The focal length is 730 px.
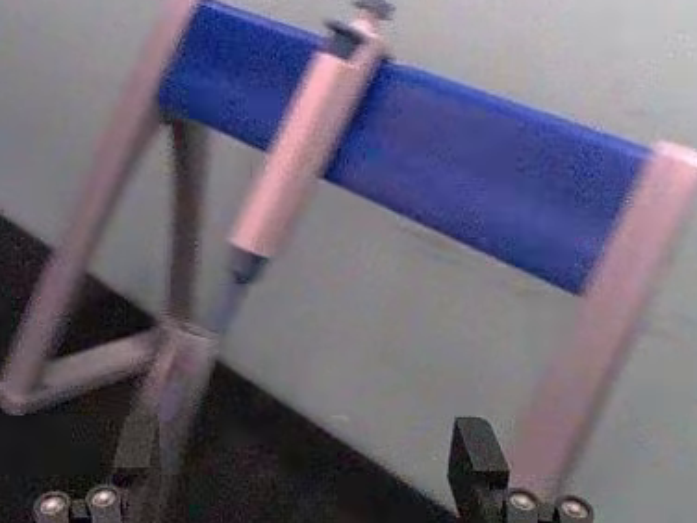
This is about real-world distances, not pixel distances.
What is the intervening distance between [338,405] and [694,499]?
0.735 ft

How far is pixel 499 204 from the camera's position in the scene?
0.331m

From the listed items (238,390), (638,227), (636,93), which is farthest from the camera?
(238,390)

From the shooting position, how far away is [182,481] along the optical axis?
1.427 ft

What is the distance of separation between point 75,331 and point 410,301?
0.829ft

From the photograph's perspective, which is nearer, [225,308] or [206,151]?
[225,308]

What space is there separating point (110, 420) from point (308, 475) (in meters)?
0.132

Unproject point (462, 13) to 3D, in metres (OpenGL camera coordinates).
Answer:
(0.069, 0.151, -0.444)

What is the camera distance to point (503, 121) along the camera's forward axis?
33.3 cm

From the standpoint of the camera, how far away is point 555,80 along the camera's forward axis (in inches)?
16.81

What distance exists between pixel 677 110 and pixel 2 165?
1.905 feet

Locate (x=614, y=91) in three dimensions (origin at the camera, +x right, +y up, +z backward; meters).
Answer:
(0.146, 0.094, -0.414)

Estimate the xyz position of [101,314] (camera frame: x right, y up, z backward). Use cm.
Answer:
(-19.9, -4.3, -57.4)

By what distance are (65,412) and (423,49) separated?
323 millimetres

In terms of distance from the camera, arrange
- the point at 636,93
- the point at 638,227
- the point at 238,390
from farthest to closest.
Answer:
the point at 238,390, the point at 636,93, the point at 638,227

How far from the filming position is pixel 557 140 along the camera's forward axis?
322 millimetres

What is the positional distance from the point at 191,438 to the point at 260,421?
0.191 feet

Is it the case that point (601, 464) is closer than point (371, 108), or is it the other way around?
point (371, 108)

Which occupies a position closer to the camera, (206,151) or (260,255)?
(260,255)

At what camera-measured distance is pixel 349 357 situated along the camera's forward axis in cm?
52.4

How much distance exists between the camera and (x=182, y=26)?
40.3cm

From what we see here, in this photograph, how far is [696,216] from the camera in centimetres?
40.7

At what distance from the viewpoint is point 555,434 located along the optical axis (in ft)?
1.021
